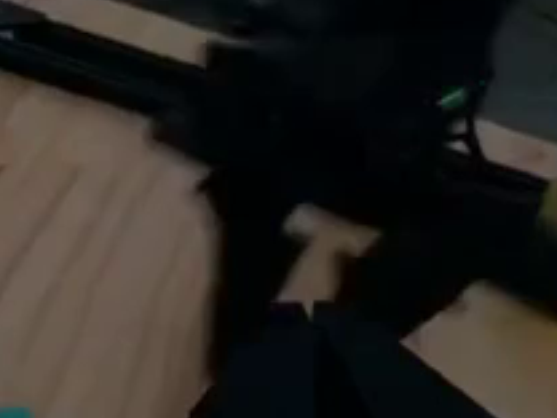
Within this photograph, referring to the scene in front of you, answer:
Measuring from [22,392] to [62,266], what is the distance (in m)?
0.105

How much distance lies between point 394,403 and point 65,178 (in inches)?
22.21

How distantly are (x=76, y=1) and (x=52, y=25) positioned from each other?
0.284 feet

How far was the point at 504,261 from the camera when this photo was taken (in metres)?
0.271

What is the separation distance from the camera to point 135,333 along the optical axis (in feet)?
1.700

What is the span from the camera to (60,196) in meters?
0.597

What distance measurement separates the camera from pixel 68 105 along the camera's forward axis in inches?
27.19

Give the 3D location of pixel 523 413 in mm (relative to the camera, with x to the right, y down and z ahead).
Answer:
(155, 130, 561)

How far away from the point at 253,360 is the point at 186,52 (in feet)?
2.405

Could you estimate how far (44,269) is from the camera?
539 millimetres

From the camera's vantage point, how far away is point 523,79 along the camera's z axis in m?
2.941

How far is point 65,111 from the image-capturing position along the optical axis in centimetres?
68.2

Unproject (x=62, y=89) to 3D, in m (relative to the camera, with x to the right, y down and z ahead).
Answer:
(-0.179, -0.098, 0.705)

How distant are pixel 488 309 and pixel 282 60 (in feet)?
1.357

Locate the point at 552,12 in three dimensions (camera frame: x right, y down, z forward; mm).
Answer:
(1104, -798, 3546)

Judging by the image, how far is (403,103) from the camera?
306 millimetres

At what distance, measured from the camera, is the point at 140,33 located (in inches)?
31.72
